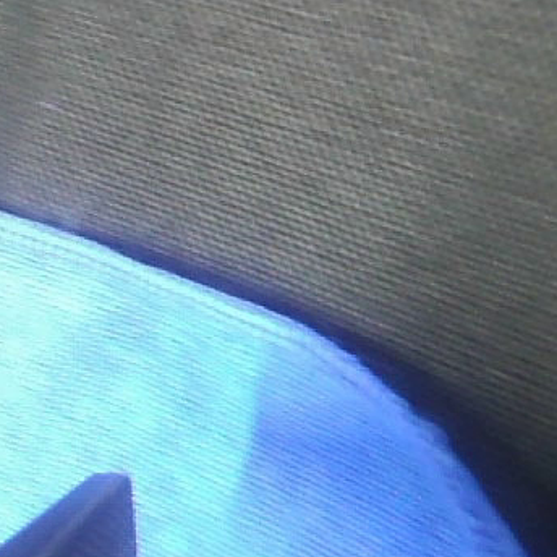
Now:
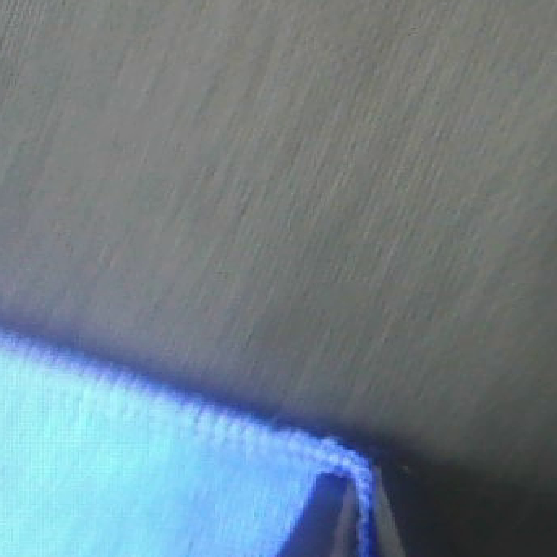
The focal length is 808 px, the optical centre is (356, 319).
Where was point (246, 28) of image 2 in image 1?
out of view
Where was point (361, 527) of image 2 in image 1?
on the gripper
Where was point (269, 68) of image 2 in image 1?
out of view
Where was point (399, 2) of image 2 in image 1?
out of view
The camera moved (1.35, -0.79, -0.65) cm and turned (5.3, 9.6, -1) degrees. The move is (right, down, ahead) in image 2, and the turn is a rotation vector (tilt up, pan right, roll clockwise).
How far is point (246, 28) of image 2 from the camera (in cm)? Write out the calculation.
In image 1: out of view, so can't triangulate
Depth by eye ≈ 10.6 cm
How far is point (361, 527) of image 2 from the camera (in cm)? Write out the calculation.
In image 1: it moves with the camera, so can't triangulate
Depth by eye ≈ 9.9 cm
